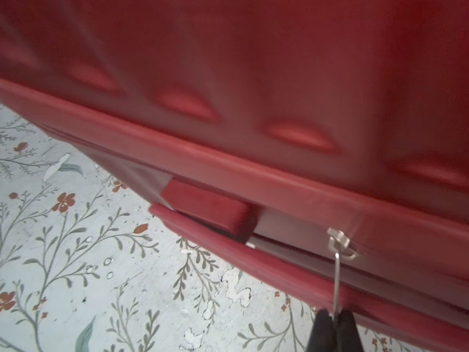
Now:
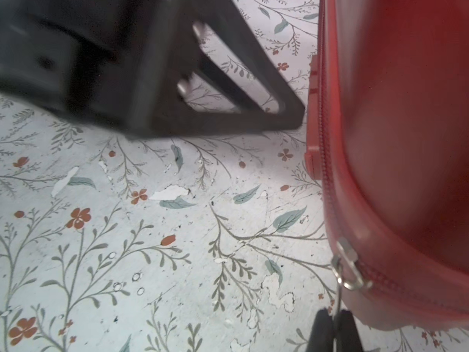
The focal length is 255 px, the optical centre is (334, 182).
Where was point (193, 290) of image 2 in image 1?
[158, 278]
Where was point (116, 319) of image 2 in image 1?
[84, 300]
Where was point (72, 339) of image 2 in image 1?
[44, 315]
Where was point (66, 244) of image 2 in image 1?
[50, 226]
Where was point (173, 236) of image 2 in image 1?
[145, 225]
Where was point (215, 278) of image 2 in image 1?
[179, 268]
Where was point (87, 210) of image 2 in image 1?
[72, 195]
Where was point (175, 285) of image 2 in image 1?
[142, 272]
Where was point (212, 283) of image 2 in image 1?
[175, 272]
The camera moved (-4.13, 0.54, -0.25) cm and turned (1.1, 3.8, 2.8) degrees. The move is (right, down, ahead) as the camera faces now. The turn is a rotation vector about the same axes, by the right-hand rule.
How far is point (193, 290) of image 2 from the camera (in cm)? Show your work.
Same point in image 1: (158, 278)
Lens distortion: small, but non-square pixels can throw off triangulation
Estimated depth ≈ 18.9 cm
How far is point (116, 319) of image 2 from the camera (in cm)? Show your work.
Same point in image 1: (84, 300)
Lens distortion: small, but non-square pixels can throw off triangulation
Estimated depth ≈ 17.8 cm
